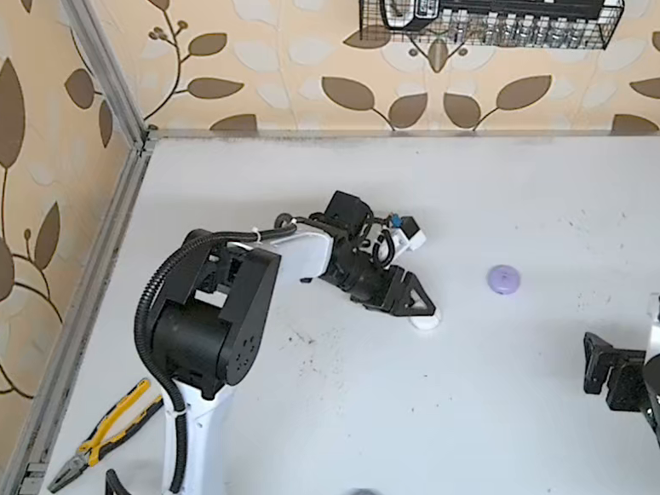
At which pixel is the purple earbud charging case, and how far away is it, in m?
(503, 279), 1.000 m
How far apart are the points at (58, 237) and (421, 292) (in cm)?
59.4
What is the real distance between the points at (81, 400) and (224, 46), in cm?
61.4
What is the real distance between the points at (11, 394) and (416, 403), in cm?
57.7
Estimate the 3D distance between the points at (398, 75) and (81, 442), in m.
0.77
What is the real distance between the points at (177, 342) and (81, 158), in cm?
63.8
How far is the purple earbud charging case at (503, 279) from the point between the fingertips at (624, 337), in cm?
24.4
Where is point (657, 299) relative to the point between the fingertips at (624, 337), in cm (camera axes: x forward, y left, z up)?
-9.9, -0.1, 6.4
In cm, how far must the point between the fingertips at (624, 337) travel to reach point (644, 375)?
19.8
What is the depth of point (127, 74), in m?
1.16
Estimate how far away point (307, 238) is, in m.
0.74
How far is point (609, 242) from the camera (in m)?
1.07
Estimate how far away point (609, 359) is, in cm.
70.6
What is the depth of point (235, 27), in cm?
107.4
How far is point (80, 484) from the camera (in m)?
0.83
